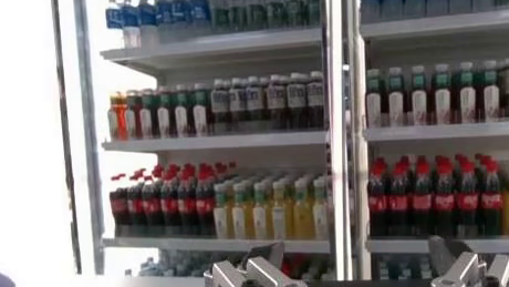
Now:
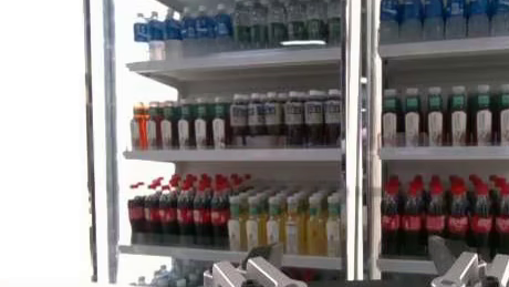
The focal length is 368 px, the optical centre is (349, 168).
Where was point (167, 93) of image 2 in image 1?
[145, 81]
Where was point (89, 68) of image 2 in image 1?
[60, 58]
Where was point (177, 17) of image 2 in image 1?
[151, 1]
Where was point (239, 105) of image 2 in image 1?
[220, 91]
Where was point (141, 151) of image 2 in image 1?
[120, 142]
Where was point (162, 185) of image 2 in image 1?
[144, 176]
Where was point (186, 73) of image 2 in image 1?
[164, 60]
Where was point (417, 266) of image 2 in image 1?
[406, 246]
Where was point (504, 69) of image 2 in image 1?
[486, 46]
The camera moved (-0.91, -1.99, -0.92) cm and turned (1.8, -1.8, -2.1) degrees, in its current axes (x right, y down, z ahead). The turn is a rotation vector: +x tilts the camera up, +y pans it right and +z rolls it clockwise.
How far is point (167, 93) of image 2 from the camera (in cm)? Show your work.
In image 1: (145, 81)
Lens distortion: small
Corrected for the turn = (145, 81) rotated by (-1.8, 1.8, 2.1) degrees = (164, 87)
Disparity in y = 87 − 93 = -6 px, too small to triangulate
Depth by eye ≈ 178.5 cm
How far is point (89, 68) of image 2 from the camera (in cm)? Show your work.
In image 1: (60, 58)
Lens distortion: small
Corrected for the turn = (60, 58) rotated by (-1.8, 1.8, 2.1) degrees = (85, 63)
Disparity in y = 63 − 68 = -5 px, too small to triangulate
Depth by eye ≈ 132.2 cm
